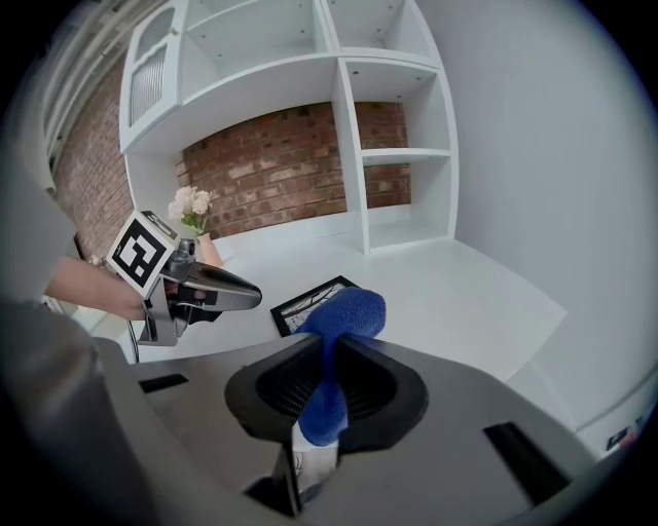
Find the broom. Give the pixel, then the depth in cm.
not in view
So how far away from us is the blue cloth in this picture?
10.9 cm
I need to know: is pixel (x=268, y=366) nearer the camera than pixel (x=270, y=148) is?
yes
